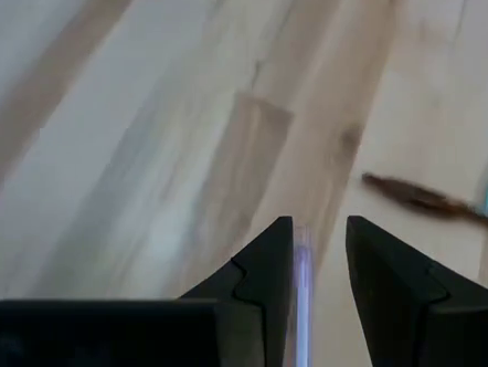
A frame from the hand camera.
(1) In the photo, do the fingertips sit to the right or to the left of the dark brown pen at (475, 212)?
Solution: left
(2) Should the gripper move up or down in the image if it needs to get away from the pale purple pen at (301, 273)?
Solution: up
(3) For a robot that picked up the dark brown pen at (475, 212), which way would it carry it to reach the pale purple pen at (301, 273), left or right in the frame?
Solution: left
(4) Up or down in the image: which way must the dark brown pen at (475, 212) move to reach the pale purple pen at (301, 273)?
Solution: down
